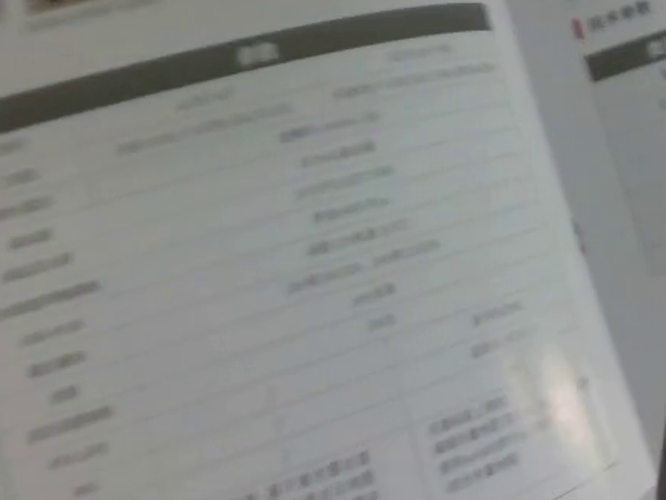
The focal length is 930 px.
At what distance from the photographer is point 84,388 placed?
0.207 meters

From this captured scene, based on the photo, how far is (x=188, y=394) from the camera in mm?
210

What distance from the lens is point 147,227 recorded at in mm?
214

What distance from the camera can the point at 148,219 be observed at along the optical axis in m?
0.214

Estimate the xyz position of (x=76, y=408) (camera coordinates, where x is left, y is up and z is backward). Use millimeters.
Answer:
(55, -34, -206)

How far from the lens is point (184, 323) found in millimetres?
212

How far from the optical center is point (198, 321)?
8.35 inches

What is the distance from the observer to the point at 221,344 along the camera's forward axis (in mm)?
212

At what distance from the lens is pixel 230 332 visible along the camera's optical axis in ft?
0.698

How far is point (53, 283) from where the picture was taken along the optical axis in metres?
0.210
